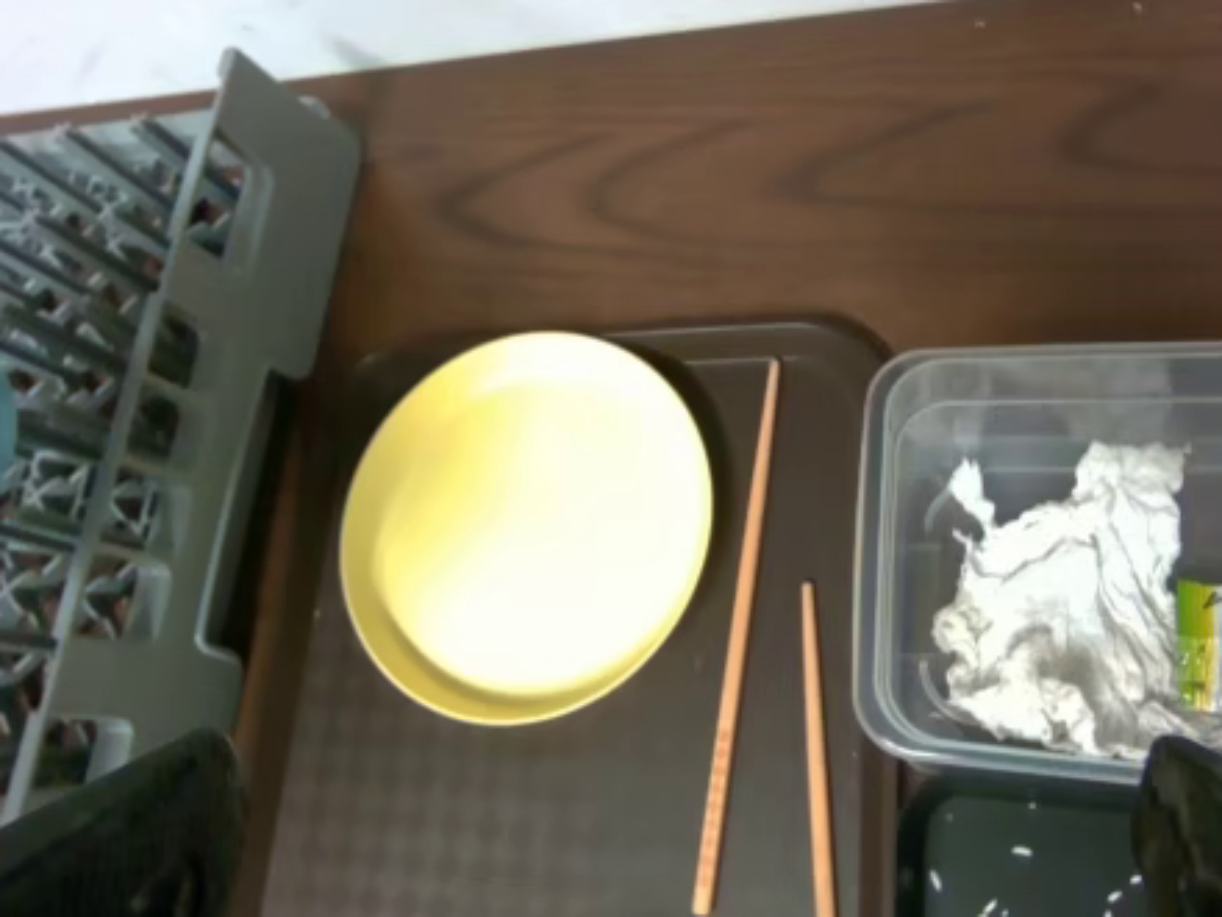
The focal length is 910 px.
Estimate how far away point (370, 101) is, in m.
0.557
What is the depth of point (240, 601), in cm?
46.3
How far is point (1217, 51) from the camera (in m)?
0.416
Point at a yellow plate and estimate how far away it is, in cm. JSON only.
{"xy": [529, 498], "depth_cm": 43.4}
